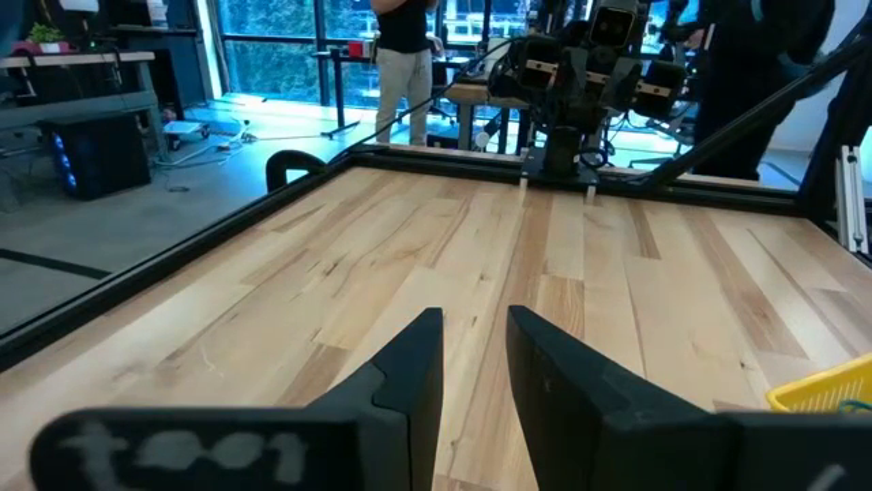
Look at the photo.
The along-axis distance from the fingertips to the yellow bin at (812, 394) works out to 10.7 centimeters.
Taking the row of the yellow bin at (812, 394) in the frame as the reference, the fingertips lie above it.
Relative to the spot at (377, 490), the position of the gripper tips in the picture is higher.
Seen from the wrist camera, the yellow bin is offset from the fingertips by 19.9 centimeters to the right.
